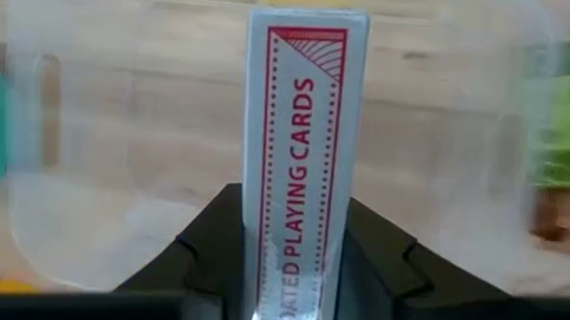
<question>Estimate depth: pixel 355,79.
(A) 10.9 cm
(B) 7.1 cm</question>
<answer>(B)</answer>
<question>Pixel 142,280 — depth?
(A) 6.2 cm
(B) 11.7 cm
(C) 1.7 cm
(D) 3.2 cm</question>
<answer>(A)</answer>
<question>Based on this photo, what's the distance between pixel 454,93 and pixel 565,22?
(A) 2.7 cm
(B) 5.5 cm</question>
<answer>(B)</answer>
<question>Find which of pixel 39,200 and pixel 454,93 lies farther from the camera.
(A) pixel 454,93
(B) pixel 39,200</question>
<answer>(B)</answer>
